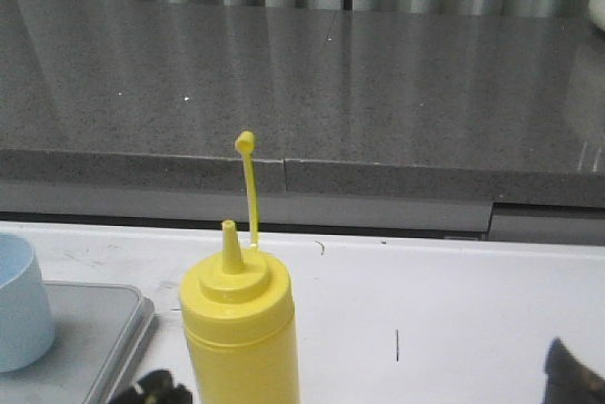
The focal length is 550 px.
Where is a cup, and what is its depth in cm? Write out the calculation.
Location: (26, 314)
Opposite edges: (27, 242), (27, 365)
Apparent span = 365 - 242 = 123 px
Actual span ≈ 9.2 cm
Distance from the camera = focal length × actual span / apparent span = 550 × 9.2 / 123 = 41.1 cm
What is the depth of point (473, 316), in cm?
51.7
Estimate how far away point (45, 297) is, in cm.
40.7
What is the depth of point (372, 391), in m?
0.445
